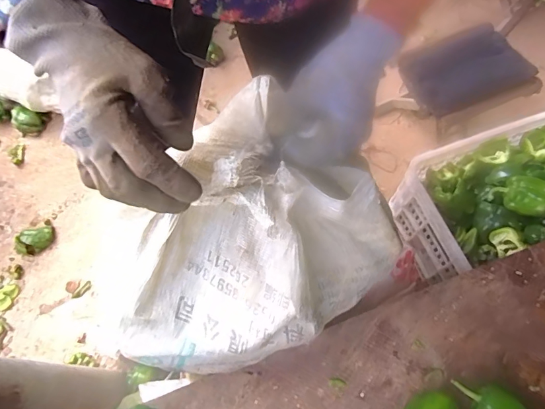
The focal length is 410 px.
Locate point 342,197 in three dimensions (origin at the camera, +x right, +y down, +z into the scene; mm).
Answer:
(62, -7, 367)

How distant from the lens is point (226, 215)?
18.29 inches

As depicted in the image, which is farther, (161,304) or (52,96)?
(52,96)

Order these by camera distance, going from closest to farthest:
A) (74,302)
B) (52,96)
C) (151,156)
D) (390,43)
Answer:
(151,156) → (390,43) → (74,302) → (52,96)

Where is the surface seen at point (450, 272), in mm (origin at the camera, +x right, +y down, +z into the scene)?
(378, 144, 886)

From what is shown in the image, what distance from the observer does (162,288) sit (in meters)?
0.48

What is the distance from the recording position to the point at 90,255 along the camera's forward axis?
3.492ft

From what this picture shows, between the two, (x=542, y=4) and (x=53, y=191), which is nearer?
(x=53, y=191)

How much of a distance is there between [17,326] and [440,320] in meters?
0.94

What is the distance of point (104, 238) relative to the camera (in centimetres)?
108.6

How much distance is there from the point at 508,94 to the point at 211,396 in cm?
98.5

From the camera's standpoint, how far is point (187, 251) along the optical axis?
0.47 meters

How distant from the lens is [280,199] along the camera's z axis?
1.182 ft

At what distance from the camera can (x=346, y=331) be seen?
668 mm

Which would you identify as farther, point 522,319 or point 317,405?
point 522,319

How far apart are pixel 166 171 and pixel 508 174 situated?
85.1cm

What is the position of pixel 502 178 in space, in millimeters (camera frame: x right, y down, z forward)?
(495, -57, 898)

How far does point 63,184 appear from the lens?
115.3 cm

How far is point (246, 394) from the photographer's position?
2.035 feet

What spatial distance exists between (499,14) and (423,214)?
0.96 m

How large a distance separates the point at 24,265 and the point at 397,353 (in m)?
0.92

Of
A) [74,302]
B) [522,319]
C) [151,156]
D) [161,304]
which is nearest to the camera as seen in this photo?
[151,156]

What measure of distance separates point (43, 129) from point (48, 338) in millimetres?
623
